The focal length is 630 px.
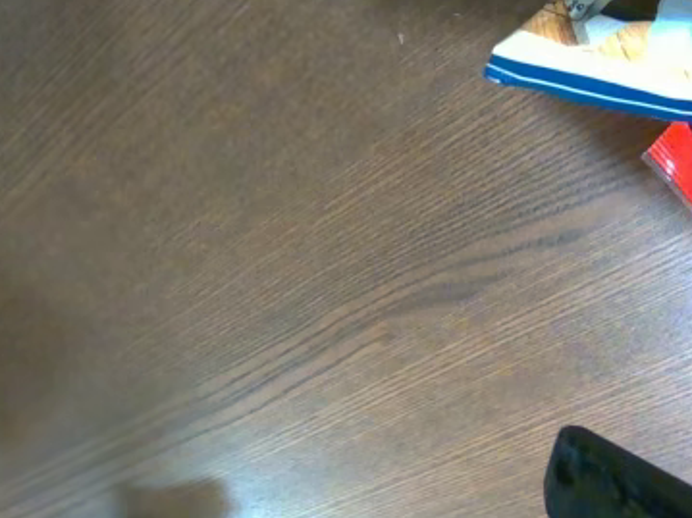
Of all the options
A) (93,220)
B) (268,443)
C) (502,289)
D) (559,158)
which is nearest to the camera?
(559,158)

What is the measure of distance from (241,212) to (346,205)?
0.173ft

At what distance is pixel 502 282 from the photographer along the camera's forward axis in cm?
30.2

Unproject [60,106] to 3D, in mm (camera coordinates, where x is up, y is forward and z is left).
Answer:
(80, 306, 149)

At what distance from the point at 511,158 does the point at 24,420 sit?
1.098 ft

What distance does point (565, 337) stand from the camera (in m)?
0.31

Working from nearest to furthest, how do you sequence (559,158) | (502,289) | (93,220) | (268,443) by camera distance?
(559,158)
(502,289)
(93,220)
(268,443)

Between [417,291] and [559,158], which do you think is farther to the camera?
[417,291]

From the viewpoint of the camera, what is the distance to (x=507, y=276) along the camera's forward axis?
0.30 meters

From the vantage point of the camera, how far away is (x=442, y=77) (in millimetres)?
275

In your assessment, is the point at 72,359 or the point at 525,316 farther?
the point at 72,359

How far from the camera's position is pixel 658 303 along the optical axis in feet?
0.97

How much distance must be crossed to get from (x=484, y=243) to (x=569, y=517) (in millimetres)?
208

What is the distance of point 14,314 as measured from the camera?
0.36 m

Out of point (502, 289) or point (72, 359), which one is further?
point (72, 359)

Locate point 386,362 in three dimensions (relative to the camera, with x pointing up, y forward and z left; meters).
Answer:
(-0.052, 0.327, -0.019)

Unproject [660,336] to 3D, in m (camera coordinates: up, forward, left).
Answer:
(-0.033, 0.300, -0.135)

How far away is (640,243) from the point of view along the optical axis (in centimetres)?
28.7

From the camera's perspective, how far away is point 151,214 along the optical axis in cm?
31.9

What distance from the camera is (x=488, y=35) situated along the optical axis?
0.873 feet

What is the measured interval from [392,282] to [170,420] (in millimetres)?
161

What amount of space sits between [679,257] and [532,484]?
0.437 ft

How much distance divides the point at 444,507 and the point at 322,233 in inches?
6.43
